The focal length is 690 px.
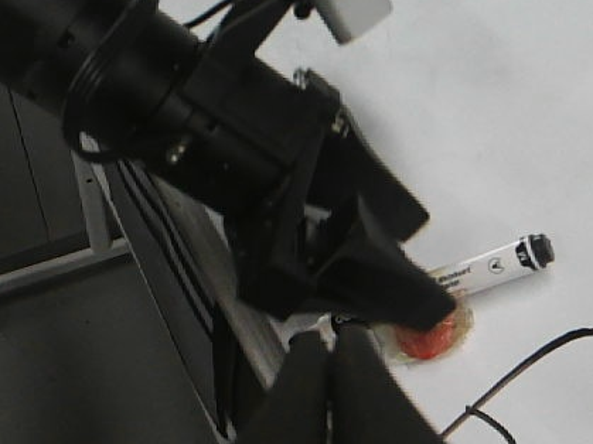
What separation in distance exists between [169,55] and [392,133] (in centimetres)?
15.2

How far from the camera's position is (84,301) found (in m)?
1.374

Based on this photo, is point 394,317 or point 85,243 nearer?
point 394,317

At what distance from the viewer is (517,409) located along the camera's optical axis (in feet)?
0.946

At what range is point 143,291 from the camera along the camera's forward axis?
1.361m

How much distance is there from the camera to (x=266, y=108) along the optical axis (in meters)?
0.257

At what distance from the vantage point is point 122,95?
0.793 ft

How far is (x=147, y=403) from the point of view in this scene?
4.117 feet

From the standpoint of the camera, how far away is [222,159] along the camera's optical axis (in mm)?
256

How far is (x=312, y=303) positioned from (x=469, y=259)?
0.324 ft

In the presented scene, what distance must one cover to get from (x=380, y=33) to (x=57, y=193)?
988mm

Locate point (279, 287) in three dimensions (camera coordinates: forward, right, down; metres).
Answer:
(0.237, -0.006, 0.022)

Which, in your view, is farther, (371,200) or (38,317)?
(38,317)

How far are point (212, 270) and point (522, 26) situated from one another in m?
0.212

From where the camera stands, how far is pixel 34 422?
1266 millimetres

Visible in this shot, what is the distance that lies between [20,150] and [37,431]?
48.8cm

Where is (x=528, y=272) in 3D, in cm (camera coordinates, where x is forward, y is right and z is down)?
(30.0, 10.2, 2.2)

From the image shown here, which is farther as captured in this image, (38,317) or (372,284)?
(38,317)

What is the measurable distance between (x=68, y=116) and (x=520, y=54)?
213mm

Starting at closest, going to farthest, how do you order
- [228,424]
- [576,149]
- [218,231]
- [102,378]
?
[576,149] < [218,231] < [228,424] < [102,378]

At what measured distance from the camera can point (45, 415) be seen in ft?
4.171

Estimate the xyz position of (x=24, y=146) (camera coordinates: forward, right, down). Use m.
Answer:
(1.167, -0.445, -0.125)

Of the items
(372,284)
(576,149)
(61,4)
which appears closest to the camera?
(61,4)
